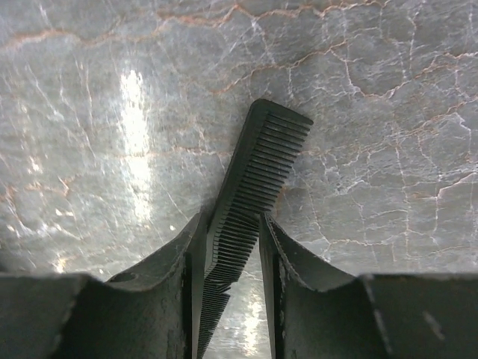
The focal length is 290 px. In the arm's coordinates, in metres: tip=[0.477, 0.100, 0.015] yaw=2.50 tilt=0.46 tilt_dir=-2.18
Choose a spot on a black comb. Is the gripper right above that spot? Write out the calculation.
Black comb: at (274, 132)
Where the gripper would land: (233, 218)
Offset right in the picture ≈ 0.019 m
Offset up in the picture ≈ 0.045 m
Picture right, in the arm's axes = (cos(yaw), sin(yaw)) = (cos(2.50), sin(2.50)) = (-0.801, 0.598)
Picture up, in the arm's axes = (-sin(yaw), cos(yaw)) = (-0.598, -0.801)
Move = offset right × picture right + offset up × picture up = 0.019 × (-0.801, 0.598) + 0.045 × (-0.598, -0.801) = (-0.042, -0.025) m
New position = tip + move = (0.477, 0.100) + (-0.042, -0.025) = (0.435, 0.075) m
Length of the move = √((-0.042)² + (-0.025)²) = 0.049 m
Lined up (within 0.02 m)? 0.049 ≥ 0.02, so no
